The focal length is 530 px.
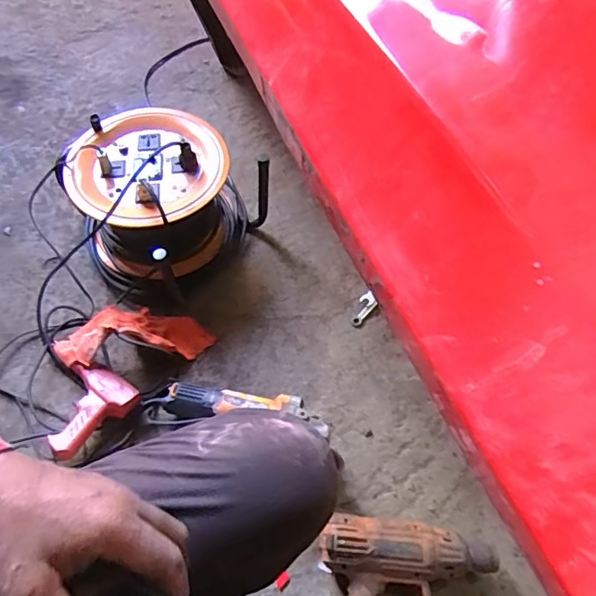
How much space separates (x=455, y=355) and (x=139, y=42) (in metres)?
1.472

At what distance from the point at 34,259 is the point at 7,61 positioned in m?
0.787

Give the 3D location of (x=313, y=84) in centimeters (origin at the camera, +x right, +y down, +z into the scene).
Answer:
(1.2, -19.3, 48.1)

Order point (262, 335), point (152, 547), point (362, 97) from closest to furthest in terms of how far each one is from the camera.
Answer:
point (152, 547)
point (362, 97)
point (262, 335)

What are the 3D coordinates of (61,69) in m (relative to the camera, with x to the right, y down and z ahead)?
(-0.651, -0.629, 1.377)

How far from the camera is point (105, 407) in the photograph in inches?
31.72

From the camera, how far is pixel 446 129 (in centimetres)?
36.9

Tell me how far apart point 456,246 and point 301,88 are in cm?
23.0

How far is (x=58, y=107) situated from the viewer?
130.1cm

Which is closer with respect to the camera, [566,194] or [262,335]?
[566,194]

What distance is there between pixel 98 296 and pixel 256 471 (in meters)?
0.702

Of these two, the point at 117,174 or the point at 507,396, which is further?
the point at 117,174

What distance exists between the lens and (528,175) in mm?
340

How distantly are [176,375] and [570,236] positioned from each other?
27.68 inches

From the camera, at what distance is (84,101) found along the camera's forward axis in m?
1.301

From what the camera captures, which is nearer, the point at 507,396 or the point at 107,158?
the point at 507,396

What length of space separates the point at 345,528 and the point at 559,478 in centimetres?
45.1

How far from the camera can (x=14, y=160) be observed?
1.172 metres

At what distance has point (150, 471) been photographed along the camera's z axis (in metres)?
0.395

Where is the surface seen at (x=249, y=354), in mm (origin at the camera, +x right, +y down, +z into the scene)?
(-90, 100, 928)

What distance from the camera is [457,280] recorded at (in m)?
0.364

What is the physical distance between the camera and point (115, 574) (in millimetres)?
335

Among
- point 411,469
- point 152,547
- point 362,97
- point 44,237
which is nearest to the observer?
point 152,547
